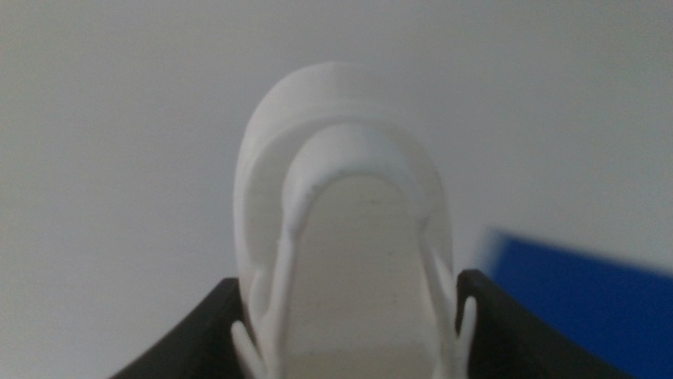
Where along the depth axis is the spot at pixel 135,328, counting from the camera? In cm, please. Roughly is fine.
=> about 21 cm
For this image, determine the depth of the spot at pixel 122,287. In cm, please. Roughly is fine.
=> about 21 cm
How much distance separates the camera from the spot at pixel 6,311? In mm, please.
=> about 206 mm
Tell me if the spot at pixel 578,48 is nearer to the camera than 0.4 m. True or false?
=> true
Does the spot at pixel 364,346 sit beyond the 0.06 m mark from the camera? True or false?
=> true
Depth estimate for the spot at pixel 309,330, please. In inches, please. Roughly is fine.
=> about 5 in
